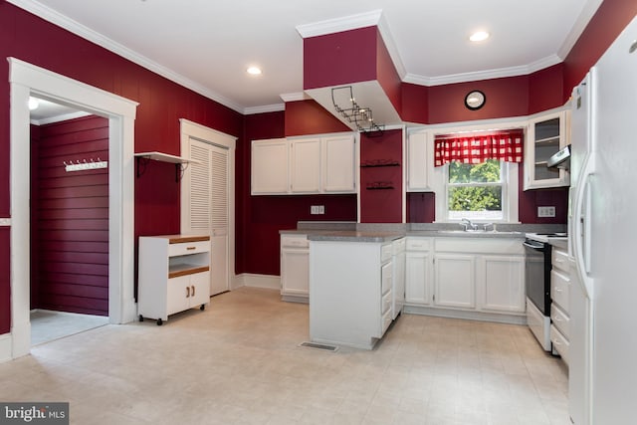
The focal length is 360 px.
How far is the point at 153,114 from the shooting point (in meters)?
3.92

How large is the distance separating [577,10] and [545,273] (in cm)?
211

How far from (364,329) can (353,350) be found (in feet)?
0.59

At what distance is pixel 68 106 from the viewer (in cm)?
312

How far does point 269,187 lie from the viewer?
5023 mm

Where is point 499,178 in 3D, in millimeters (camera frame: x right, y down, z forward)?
(2107, -395, 4211)

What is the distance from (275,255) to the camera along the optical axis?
211 inches

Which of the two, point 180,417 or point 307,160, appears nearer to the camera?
point 180,417

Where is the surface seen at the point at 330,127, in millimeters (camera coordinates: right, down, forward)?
(160, -1087, 4641)

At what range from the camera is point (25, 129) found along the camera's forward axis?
8.96 ft

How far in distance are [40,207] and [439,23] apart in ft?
16.0

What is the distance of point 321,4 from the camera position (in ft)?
9.10

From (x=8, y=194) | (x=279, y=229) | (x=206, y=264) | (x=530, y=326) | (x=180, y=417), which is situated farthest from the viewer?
(x=279, y=229)

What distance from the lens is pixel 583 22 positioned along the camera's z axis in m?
2.96

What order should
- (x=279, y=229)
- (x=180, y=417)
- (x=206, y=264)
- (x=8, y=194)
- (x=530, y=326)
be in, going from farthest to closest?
1. (x=279, y=229)
2. (x=206, y=264)
3. (x=530, y=326)
4. (x=8, y=194)
5. (x=180, y=417)

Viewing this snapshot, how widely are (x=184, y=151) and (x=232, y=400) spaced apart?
3111 millimetres

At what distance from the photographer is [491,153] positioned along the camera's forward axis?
4.08 meters

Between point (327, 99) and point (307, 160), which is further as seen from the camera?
point (307, 160)

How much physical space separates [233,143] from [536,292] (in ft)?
13.7

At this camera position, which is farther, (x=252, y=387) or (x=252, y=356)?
(x=252, y=356)

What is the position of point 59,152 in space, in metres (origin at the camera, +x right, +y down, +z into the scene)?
(-3.11, -0.72, 4.33)

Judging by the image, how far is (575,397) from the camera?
66.1 inches

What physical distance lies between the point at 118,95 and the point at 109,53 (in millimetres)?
382
